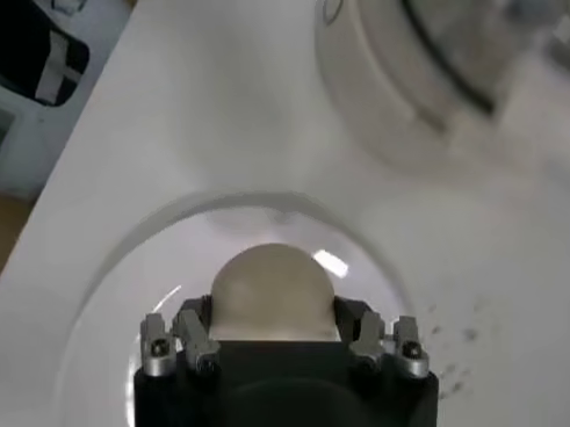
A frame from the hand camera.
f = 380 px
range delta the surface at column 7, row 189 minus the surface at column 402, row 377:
63.7cm
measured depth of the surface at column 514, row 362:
42.6cm
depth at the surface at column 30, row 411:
29.5cm
